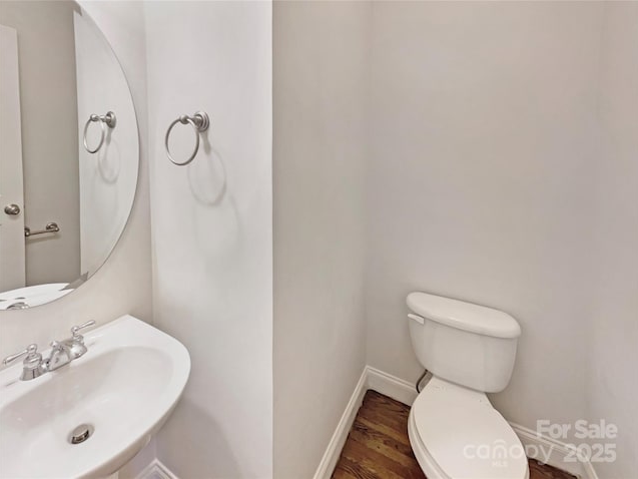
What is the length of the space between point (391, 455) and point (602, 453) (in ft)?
2.84

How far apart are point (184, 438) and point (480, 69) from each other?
2007 mm

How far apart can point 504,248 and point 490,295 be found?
0.24 m

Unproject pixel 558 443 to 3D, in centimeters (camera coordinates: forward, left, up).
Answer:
(143, -115, -98)

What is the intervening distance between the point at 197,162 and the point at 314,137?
40 cm

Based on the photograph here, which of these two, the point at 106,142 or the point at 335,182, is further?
the point at 335,182

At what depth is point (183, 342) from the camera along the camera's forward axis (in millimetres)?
1094

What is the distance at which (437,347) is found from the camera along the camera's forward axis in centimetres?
143

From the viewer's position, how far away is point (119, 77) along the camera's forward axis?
97 cm

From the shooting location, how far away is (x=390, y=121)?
1.58m

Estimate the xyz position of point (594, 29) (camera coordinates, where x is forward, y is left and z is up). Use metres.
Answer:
(1.15, -1.07, 0.82)

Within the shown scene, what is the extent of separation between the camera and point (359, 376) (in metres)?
1.79

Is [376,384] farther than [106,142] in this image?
Yes

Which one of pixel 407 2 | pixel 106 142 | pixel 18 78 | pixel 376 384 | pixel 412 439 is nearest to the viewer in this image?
pixel 18 78

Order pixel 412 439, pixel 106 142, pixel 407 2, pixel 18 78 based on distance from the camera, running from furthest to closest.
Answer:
1. pixel 407 2
2. pixel 412 439
3. pixel 106 142
4. pixel 18 78

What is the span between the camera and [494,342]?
4.30 ft

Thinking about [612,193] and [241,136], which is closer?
[241,136]

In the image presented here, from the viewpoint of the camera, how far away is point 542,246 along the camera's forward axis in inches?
52.1

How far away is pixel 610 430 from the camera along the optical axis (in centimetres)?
113

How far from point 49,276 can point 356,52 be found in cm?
145

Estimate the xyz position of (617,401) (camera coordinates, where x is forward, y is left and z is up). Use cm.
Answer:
(107, -108, -59)

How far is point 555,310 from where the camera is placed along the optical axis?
134 centimetres

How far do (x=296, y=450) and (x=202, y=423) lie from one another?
0.36m
